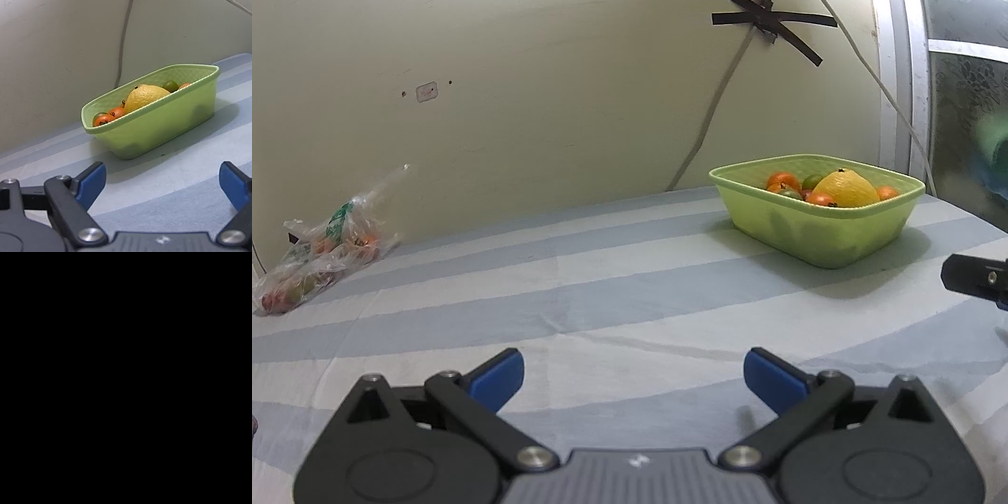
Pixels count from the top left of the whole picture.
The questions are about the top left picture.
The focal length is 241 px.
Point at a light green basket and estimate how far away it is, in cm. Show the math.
Pixel: (163, 124)
Endpoints: (95, 137), (218, 78)
Apparent size = sqrt((218 - 95)**2 + (137 - 78)**2) = 136 px
Real size ~ 14.4 cm
Depth = focal length * real size / apparent size = 241 * 14.4 / 136 = 25.5 cm
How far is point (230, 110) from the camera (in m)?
0.277
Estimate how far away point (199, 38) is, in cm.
52.6
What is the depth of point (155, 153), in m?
0.253
